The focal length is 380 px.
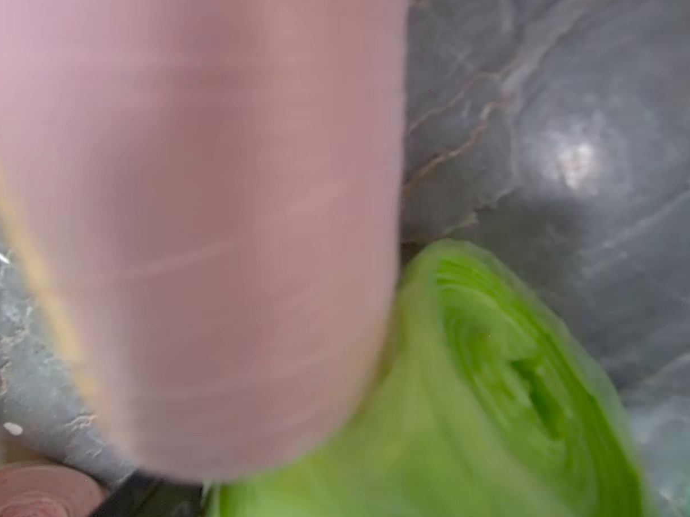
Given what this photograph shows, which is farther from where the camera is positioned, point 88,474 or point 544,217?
point 88,474

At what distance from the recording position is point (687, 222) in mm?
69

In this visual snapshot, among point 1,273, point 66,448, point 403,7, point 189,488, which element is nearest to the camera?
point 403,7

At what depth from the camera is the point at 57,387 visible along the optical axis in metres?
0.134

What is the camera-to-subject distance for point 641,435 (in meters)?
0.098

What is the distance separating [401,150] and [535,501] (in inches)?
2.40

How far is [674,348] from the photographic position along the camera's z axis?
0.083 m

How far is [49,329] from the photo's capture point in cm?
11.8

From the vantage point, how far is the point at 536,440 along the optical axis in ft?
0.237

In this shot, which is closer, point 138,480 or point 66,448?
point 138,480

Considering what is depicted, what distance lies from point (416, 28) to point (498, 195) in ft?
0.109

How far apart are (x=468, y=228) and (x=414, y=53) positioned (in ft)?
0.112

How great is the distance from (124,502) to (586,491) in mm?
83

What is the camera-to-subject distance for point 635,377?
3.51 inches

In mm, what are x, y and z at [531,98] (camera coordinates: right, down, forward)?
(33, -27, 64)

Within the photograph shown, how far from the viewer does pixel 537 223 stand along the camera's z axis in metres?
0.075

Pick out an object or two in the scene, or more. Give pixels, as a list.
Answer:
- pink roll [169,153]

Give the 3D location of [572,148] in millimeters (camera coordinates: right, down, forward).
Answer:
(42, -19, 67)
